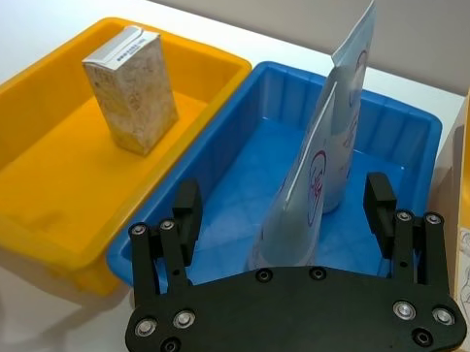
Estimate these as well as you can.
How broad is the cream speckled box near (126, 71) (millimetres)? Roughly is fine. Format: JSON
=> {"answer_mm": 66}
